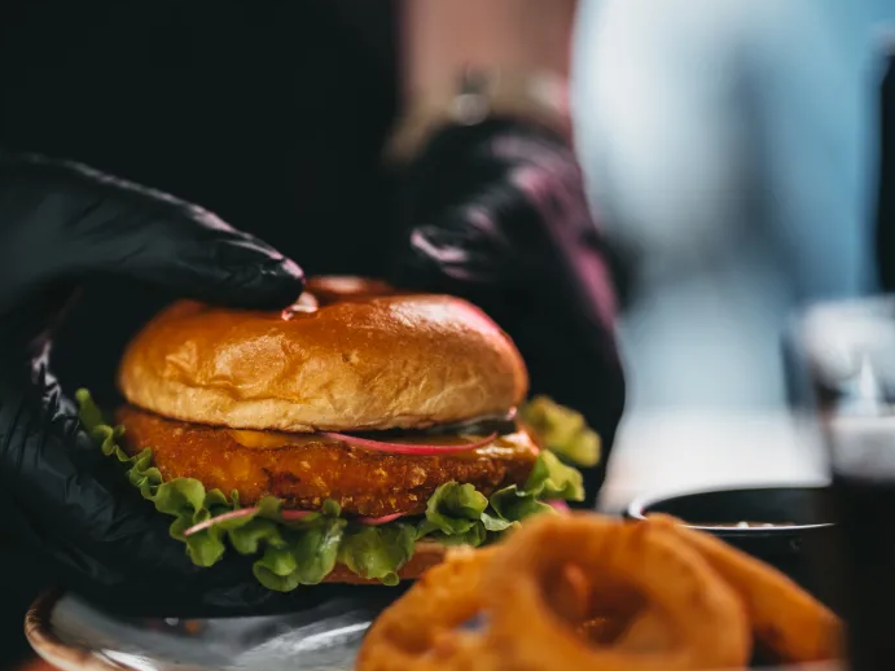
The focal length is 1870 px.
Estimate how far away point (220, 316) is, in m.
0.578
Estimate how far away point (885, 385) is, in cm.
37.4
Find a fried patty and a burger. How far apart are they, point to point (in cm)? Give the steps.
Fried patty: at (320, 466), depth ≈ 55.7 cm
Burger: at (337, 433), depth ≈ 56.3 cm
Difference across the image ≈ 1.1 cm
Depth difference = 56.3 − 55.7 = 0.6 cm
Total distance = √(difference across the image² + depth difference²) = √(1.1² + 0.6²) = 1.3 cm
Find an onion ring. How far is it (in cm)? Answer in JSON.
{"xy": [628, 565], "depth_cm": 42.7}
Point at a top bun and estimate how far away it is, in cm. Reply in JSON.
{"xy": [324, 360], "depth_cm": 55.3}
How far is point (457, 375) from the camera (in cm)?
56.9
